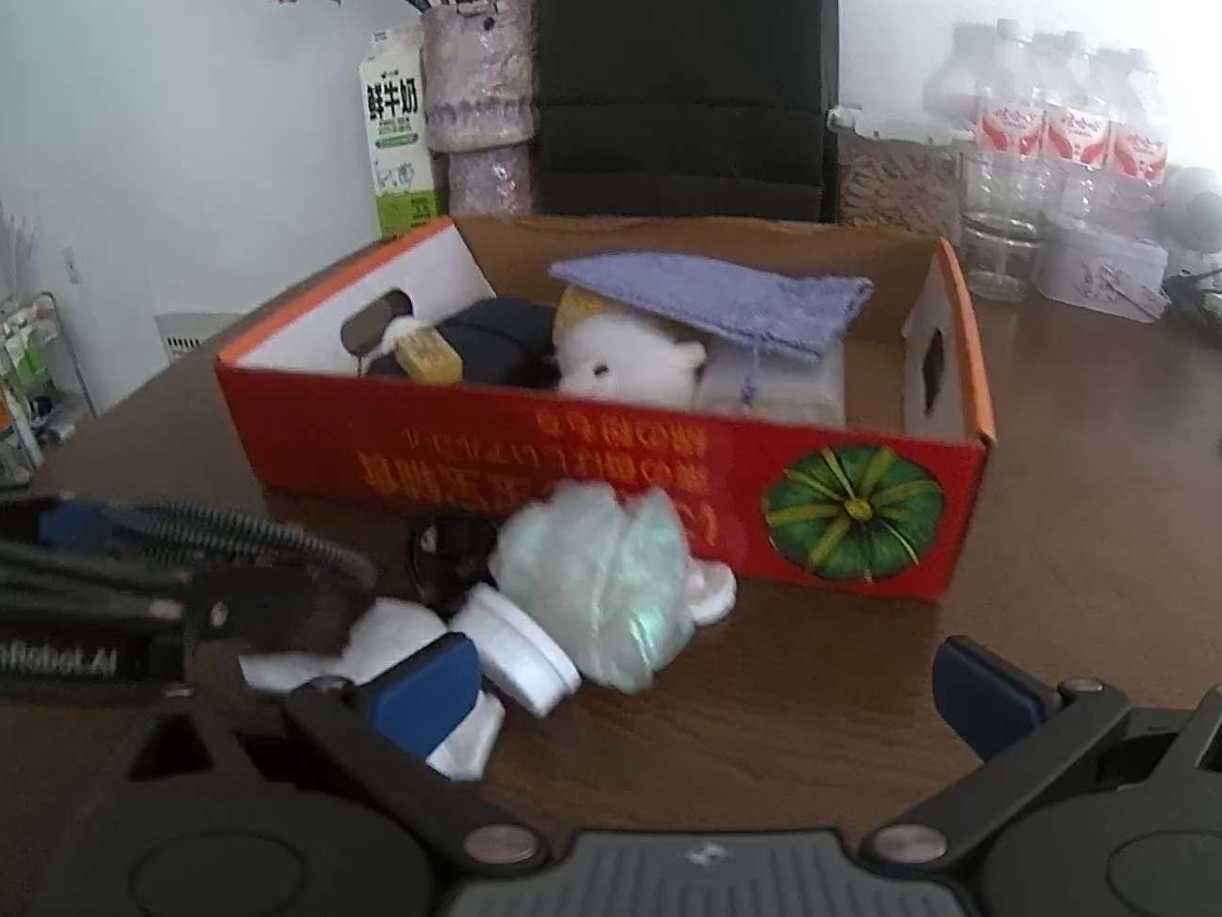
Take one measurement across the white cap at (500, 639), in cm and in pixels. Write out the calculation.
Physical span ≈ 3.9 cm
Edges: (465, 604), (560, 699)
Apparent span = √((560 - 465)² + (699 - 604)²) = 134 px
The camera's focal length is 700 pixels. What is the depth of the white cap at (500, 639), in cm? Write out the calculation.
Distance from the camera = focal length · physical span / apparent span = 700 · 3.9 / 134 = 20.4 cm
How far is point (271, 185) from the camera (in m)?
0.80
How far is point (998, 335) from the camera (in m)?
0.44
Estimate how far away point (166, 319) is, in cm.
101.5
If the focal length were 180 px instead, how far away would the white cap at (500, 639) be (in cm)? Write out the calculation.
Distance from the camera = focal length · physical span / apparent span = 180 · 3.9 / 134 = 5.2 cm
